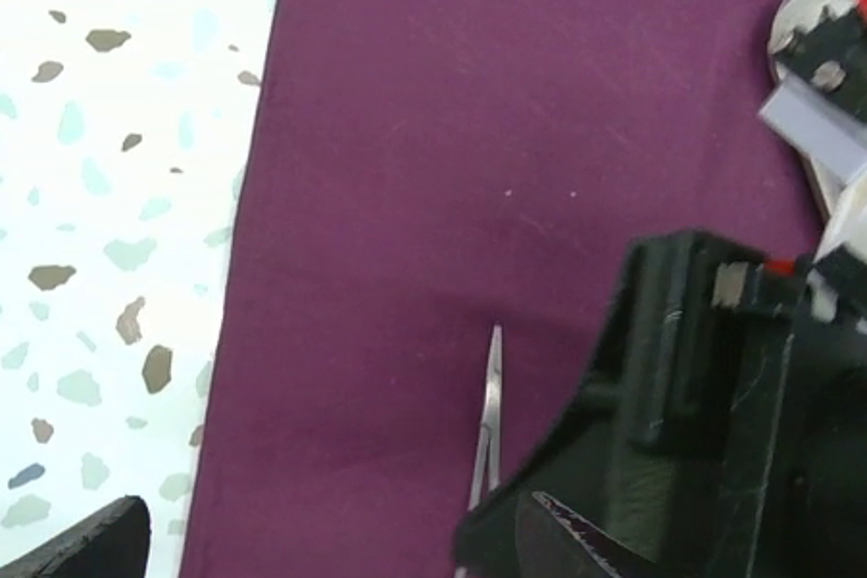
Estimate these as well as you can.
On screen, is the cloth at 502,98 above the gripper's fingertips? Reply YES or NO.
YES.
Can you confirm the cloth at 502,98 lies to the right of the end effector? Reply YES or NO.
YES
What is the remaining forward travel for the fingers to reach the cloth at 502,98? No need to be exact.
Approximately 233 mm.
